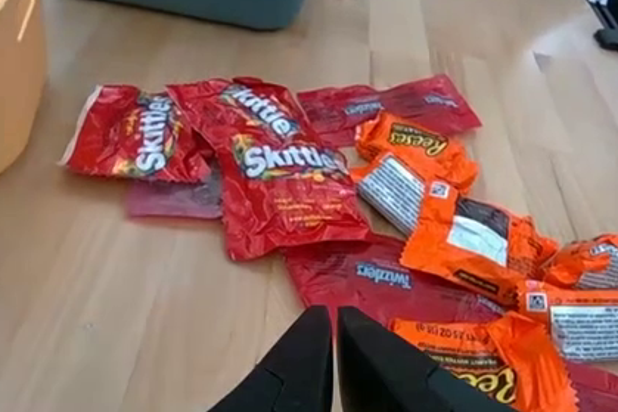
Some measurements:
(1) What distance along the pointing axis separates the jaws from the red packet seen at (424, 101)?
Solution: around 23.2 centimetres
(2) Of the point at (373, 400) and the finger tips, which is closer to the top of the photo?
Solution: the finger tips
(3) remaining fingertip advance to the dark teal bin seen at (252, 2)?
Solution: around 26.8 centimetres
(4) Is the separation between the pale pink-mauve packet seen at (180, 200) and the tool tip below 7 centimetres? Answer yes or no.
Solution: no
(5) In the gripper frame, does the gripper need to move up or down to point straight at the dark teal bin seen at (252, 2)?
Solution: up
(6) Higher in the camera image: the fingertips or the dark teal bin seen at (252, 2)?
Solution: the dark teal bin seen at (252, 2)
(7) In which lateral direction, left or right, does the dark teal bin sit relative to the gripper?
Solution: left
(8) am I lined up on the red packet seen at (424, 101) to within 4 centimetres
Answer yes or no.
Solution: no
